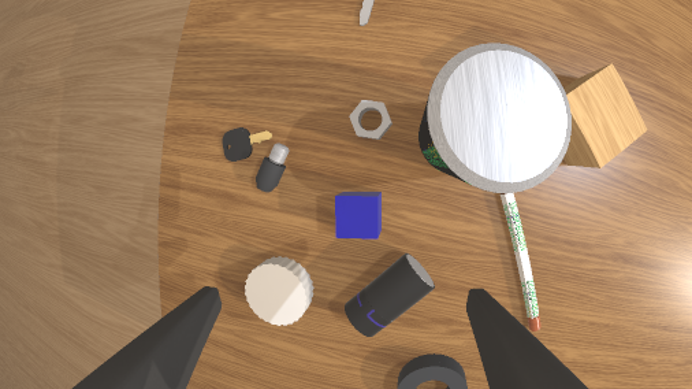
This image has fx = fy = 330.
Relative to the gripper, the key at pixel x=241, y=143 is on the left.
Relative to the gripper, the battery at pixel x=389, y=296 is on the right.
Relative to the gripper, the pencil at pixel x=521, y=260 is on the right.
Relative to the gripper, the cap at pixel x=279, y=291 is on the left.
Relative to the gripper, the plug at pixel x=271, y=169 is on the left.
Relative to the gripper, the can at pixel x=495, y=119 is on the right.
